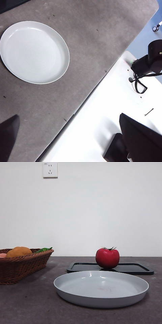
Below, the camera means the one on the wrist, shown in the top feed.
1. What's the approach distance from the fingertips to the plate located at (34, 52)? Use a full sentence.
The approach-axis offset between the TCP and the plate located at (34, 52) is 12.5 inches.
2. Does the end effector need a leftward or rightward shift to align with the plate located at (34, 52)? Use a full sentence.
To line up with the plate located at (34, 52), the gripper must shift left.
